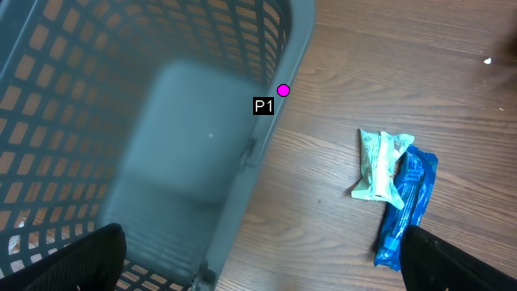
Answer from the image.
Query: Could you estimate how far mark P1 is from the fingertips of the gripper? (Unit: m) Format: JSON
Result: {"result_m": 0.127}
